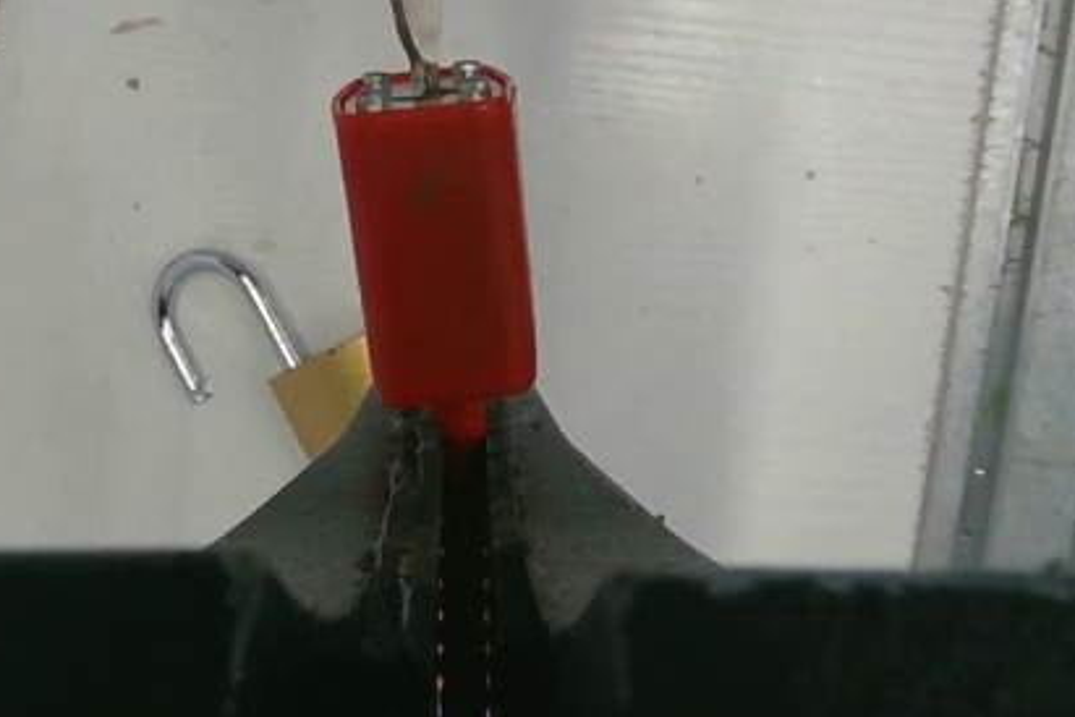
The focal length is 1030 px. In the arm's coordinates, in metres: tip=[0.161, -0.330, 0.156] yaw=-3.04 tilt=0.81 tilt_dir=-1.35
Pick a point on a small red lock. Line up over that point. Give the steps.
Small red lock: at (432, 184)
Spot straight below the gripper: (537, 284)
Offset right in the picture ≈ 0.004 m
Offset up in the picture ≈ 0.028 m
Picture right, in the arm's axes = (cos(yaw), sin(yaw)) = (cos(-3.04), sin(-3.04)) = (-0.995, -0.101)
Picture up, in the arm's axes = (-sin(yaw), cos(yaw)) = (0.101, -0.995)
Move = offset right × picture right + offset up × picture up = 0.004 × (-0.995, -0.101) + 0.028 × (0.101, -0.995) = (-0.001, -0.028) m
Target = tip + move = (0.161, -0.330) + (-0.001, -0.028) = (0.160, -0.358) m
Distance to move = √((-0.001)² + (-0.028)²) = 0.028 m
Lined up before the move (within 0.02 m)? 0.028 ≥ 0.02, so no
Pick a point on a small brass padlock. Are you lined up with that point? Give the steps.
Small brass padlock: at (323, 388)
Spot straight below the gripper: (537, 284)
Offset right in the picture ≈ -0.057 m
Offset up in the picture ≈ -0.028 m
Picture right, in the arm's axes = (cos(yaw), sin(yaw)) = (cos(-3.04), sin(-3.04)) = (-0.995, -0.101)
Picture up, in the arm's axes = (-sin(yaw), cos(yaw)) = (0.101, -0.995)
Move = offset right × picture right + offset up × picture up = -0.057 × (-0.995, -0.101) + (-0.028) × (0.101, -0.995) = (0.054, 0.034) m
Target = tip + move = (0.161, -0.330) + (0.054, 0.034) = (0.215, -0.296) m
Distance to move = √(0.054² + 0.034²) = 0.064 m
Lined up (within 0.02 m)? 0.064 ≥ 0.02, so no
